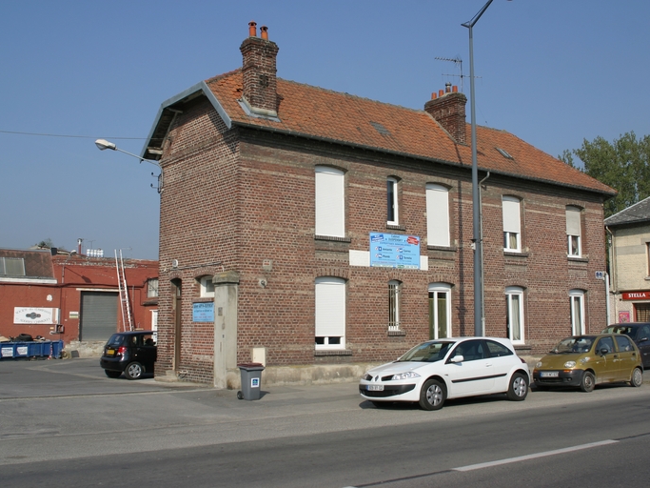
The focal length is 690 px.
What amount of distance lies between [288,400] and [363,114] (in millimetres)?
11132

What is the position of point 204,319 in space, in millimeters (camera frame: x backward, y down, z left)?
(-19562, 2136, 3413)

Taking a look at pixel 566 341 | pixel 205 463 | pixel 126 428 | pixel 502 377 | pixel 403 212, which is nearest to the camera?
pixel 205 463

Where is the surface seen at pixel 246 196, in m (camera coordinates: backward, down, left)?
(-18.59, -1.27, 2.12)

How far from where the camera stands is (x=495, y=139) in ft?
93.0

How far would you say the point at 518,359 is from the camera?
15.5 meters

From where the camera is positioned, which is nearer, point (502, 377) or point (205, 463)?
point (205, 463)

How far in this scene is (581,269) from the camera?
89.7 ft

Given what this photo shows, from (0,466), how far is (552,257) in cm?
2186

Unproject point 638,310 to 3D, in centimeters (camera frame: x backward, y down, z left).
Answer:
(-3740, 360, -1705)

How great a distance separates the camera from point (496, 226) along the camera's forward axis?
24.7 metres

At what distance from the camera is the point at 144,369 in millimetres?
22626

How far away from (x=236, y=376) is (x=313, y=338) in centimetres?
276

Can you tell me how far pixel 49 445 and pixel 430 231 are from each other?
1496cm

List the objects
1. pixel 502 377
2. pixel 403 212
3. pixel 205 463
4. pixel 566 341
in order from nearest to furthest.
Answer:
pixel 205 463 < pixel 502 377 < pixel 566 341 < pixel 403 212

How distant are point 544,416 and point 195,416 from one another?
674 centimetres

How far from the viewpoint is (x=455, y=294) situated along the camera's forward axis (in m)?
23.3

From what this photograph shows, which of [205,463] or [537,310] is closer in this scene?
[205,463]

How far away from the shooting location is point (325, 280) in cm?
2014

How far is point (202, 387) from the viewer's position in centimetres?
1826

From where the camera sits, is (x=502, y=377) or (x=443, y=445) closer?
(x=443, y=445)

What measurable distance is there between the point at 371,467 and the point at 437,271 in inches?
590

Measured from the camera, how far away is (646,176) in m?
51.9
